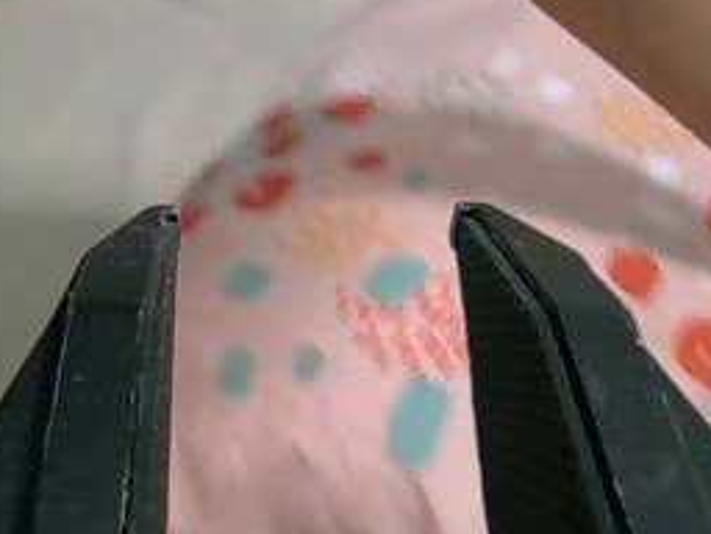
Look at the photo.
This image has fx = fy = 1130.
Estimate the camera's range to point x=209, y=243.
~23.9 inches
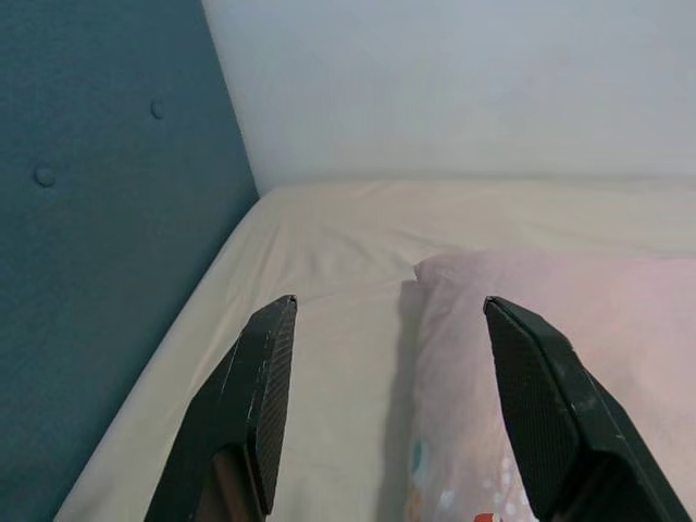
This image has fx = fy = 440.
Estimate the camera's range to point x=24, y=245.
~17.4 inches
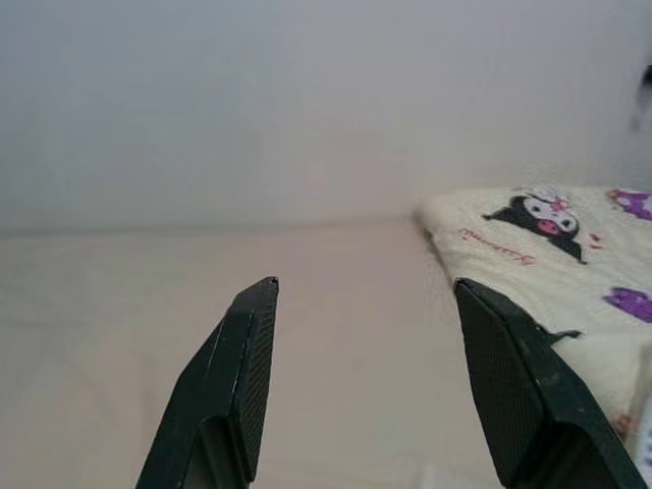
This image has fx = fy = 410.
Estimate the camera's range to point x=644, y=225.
~35.7 inches
